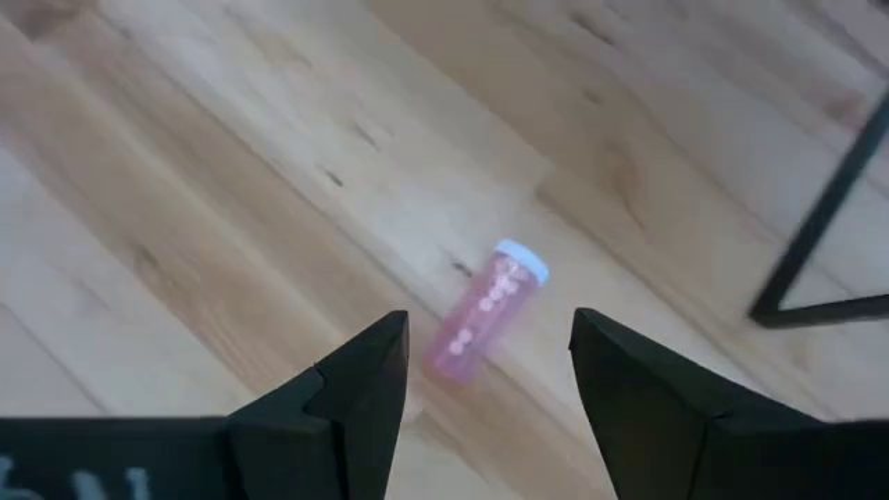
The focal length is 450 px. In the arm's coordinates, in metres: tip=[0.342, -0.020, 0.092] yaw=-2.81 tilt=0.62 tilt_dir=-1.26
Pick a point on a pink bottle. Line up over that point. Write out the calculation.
Pink bottle: at (485, 309)
Spot straight below the gripper: (471, 347)
Offset right in the image ~ 0.007 m
Offset up in the image ~ 0.018 m
Image right, in the arm's axes = (cos(yaw), sin(yaw)) = (cos(-2.81), sin(-2.81)) = (-0.946, -0.326)
Image up, in the arm's axes = (-sin(yaw), cos(yaw)) = (0.326, -0.946)
Move = offset right * image right + offset up * image up = 0.007 * (-0.946, -0.326) + 0.018 * (0.326, -0.946) = (-0.001, -0.019) m
New position = tip + move = (0.342, -0.020) + (-0.001, -0.019) = (0.341, -0.039) m
Distance to move = sqrt((-0.001)**2 + (-0.019)**2) = 0.019 m
Already lined up (within 0.02 m)? 0.019 < 0.02, so yes
